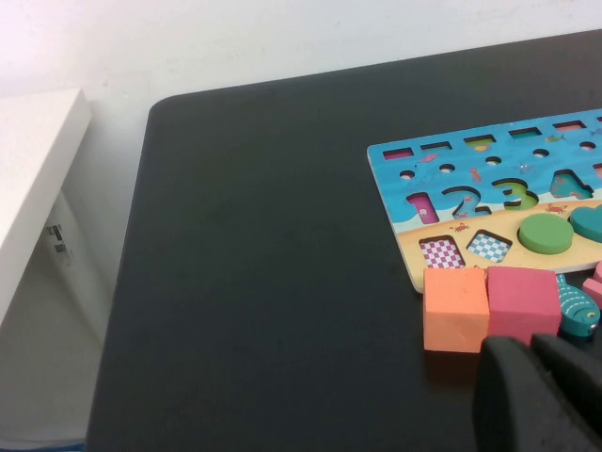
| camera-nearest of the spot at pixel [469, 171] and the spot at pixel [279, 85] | the spot at pixel [469, 171] |
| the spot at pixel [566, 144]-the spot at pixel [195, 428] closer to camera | the spot at pixel [195, 428] |
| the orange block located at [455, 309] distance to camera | 303 mm |
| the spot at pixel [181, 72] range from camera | 620 mm |
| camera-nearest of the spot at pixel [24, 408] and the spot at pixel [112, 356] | the spot at pixel [112, 356] |
